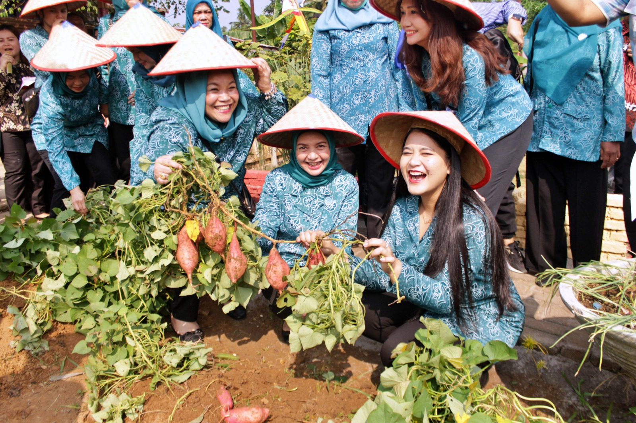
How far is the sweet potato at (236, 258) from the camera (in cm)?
189.5
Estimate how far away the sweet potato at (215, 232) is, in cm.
187.5
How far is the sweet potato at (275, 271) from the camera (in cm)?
193.8
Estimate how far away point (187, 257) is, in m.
1.941
